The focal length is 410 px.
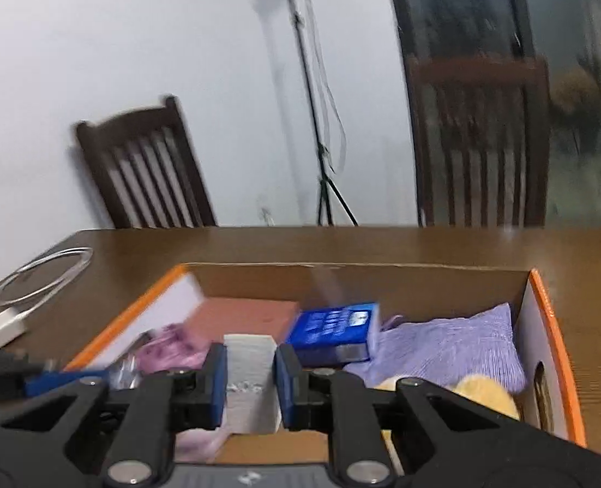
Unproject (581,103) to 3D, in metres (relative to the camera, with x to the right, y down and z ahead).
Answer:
(1.351, -0.666, 1.499)

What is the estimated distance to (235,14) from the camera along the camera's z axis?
148.1cm

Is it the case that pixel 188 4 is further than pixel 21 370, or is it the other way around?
pixel 188 4

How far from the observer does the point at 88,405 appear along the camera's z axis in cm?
7.3

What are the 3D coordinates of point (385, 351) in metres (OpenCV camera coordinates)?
(0.067, 0.082, 0.302)

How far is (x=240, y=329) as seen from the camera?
1.126ft

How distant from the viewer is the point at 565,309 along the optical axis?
1.109ft

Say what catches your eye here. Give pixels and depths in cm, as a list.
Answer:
- light stand [305,55]: 155.3 cm
- white-grey foam block [250,383]: 13.3 cm
- box [550,317]: 23.3 cm

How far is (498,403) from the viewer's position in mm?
198

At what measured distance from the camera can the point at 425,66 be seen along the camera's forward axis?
3.295 feet

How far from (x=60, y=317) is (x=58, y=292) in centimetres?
9.2

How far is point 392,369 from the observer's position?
0.281 m

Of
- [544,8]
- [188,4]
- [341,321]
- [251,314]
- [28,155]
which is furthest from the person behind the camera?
[544,8]

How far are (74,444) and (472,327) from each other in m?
0.280

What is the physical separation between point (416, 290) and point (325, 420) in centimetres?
25.2

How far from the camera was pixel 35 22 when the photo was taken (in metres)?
0.654

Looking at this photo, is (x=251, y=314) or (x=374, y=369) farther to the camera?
(x=251, y=314)

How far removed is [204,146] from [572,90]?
1674mm
